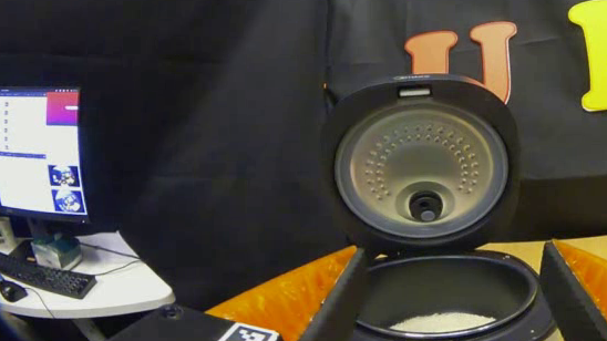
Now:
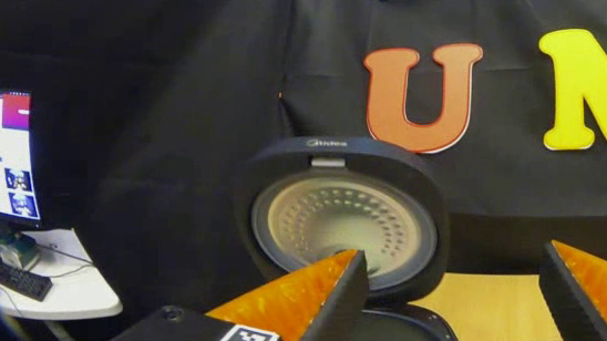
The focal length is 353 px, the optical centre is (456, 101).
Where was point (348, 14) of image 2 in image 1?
[384, 6]
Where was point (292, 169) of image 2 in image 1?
[374, 107]
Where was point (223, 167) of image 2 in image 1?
[273, 156]
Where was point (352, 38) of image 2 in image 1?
[391, 26]
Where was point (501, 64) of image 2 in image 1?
[535, 37]
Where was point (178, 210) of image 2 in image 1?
[229, 201]
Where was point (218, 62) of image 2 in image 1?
[263, 56]
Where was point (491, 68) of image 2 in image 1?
[526, 41]
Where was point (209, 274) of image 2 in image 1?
[259, 264]
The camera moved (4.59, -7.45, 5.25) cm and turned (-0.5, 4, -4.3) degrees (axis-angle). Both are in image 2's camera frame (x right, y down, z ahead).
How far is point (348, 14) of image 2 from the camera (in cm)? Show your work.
Same point in image 1: (384, 6)
Lens distortion: too large to triangulate
Depth ≈ 94.5 cm
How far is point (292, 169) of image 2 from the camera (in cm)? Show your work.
Same point in image 1: (374, 107)
Lens distortion: too large to triangulate
Depth ≈ 28.1 cm
